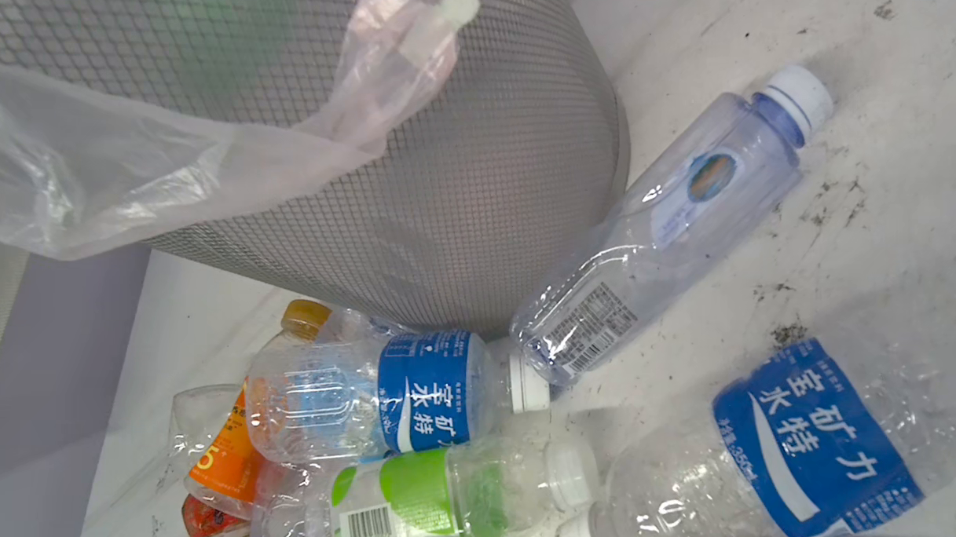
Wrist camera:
how wide the blue-labelled bottle at pixel 724,173 is? about 5.6 cm
Edge to edge, how wide is the blue label at pixel 818,461? about 4.4 cm
